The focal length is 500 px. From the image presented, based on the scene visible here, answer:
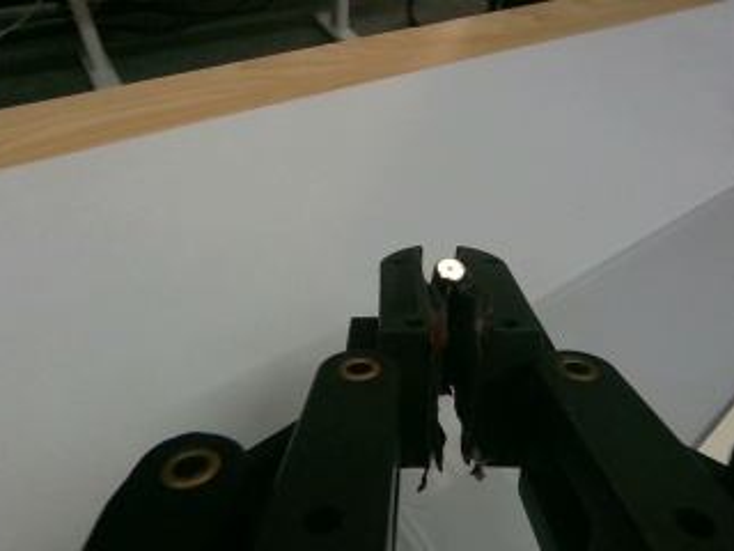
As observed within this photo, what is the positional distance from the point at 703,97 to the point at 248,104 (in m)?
0.271

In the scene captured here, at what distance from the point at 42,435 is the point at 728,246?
0.253 metres

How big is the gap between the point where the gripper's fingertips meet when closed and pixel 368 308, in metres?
0.060

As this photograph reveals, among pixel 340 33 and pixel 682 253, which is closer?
pixel 682 253

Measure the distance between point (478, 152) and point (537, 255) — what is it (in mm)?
68

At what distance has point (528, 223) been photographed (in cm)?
20.2

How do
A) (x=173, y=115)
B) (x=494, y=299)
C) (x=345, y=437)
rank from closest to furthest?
(x=345, y=437) < (x=494, y=299) < (x=173, y=115)

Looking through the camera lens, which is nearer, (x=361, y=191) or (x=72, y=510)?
(x=72, y=510)

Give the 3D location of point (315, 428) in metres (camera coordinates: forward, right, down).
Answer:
(0.062, -0.006, 0.019)

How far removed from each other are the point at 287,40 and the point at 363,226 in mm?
1697

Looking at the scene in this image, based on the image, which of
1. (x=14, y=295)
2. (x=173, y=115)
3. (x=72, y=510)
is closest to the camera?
(x=72, y=510)

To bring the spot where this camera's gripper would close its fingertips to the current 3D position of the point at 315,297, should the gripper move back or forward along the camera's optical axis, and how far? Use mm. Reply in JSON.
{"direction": "forward", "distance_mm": 59}

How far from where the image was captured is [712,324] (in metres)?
0.172

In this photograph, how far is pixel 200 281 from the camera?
0.172 meters

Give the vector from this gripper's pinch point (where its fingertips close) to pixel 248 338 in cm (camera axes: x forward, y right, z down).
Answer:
(4.7, -5.2, 1.8)

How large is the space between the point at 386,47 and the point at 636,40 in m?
0.176

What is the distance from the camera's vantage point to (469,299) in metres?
0.084

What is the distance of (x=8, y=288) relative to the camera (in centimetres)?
16.6

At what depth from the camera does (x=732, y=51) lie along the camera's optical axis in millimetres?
340

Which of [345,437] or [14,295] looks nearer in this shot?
[345,437]

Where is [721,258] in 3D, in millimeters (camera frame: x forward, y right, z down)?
(197, 146, -7)

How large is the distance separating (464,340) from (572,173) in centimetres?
17.5

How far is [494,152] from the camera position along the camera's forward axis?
234mm

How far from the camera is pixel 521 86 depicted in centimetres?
28.1

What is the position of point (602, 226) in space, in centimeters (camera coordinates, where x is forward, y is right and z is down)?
(20.4, 9.9, -2.1)

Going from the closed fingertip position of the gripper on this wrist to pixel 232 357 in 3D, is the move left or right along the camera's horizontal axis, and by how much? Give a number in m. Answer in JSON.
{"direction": "left", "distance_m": 0.056}

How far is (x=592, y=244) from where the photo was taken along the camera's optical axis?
0.197m
